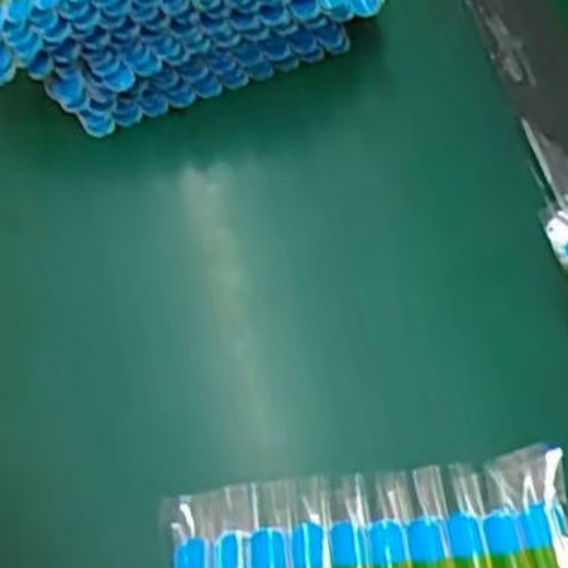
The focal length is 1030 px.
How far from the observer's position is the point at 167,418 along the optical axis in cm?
70.0

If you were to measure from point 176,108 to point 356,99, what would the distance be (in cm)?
9.4

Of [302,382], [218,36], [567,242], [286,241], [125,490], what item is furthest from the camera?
[125,490]

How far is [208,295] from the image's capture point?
635 millimetres

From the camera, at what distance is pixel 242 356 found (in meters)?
0.658

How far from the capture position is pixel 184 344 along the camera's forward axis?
26.13 inches

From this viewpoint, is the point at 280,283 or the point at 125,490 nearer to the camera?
the point at 280,283

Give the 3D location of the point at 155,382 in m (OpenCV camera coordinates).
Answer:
(-0.085, 0.066, 0.688)

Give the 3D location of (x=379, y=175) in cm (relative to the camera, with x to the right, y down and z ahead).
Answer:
(5.0, -5.7, 54.2)

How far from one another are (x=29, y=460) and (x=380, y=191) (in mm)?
350

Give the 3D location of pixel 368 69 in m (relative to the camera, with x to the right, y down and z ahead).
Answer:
(0.045, -0.113, 0.549)

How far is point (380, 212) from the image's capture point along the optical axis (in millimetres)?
559

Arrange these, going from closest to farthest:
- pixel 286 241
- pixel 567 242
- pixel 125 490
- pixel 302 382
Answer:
1. pixel 567 242
2. pixel 286 241
3. pixel 302 382
4. pixel 125 490

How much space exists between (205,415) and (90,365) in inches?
3.33

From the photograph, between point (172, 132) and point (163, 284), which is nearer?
point (172, 132)

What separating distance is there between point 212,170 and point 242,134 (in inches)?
1.10

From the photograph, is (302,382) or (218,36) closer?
(218,36)

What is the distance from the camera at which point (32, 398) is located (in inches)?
28.47

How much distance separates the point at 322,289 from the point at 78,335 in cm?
18.0

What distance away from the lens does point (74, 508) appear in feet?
2.446

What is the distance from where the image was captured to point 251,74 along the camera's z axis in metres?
0.556

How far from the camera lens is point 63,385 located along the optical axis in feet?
2.340

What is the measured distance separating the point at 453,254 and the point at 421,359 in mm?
84
